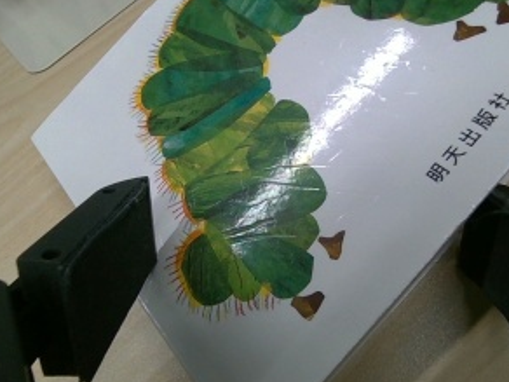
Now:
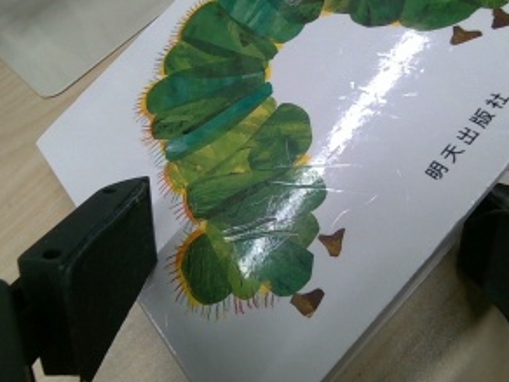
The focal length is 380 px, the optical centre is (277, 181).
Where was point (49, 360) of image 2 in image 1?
on the gripper
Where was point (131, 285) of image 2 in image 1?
on the gripper
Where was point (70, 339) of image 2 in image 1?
on the gripper
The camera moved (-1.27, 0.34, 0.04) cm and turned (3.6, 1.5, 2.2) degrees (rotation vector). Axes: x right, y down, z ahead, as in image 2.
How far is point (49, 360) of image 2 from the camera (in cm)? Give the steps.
Match in image 1: it moves with the camera, so can't triangulate
Depth ≈ 6.4 cm
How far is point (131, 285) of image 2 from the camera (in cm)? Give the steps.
Match in image 1: it moves with the camera, so can't triangulate
Depth ≈ 8.1 cm
